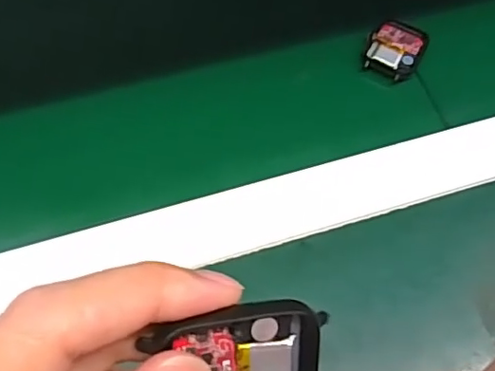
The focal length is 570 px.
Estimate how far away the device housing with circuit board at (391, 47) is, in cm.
39.6
